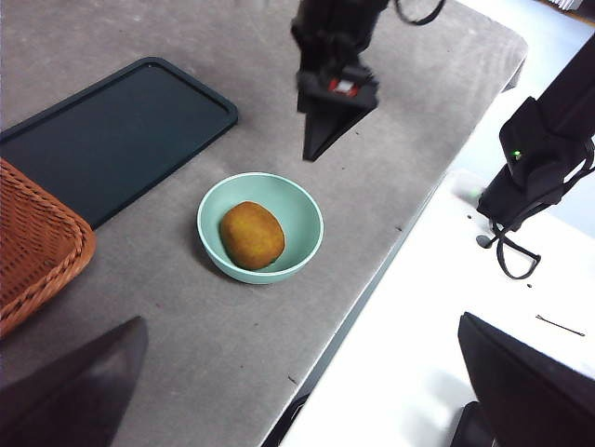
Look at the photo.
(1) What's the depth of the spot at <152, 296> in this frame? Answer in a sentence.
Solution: From where the picture was taken, the spot at <152, 296> is about 39.9 cm away.
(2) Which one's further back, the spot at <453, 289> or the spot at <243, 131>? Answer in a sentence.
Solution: Between the spot at <453, 289> and the spot at <243, 131>, the greater distance from the camera belongs to the spot at <243, 131>.
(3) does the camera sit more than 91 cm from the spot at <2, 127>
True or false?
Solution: False
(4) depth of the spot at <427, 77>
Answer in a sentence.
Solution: In this image, the depth of the spot at <427, 77> is roughly 70.8 cm.
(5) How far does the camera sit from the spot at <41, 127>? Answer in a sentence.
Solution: Along the camera's viewing axis, the spot at <41, 127> is 48.5 cm out.
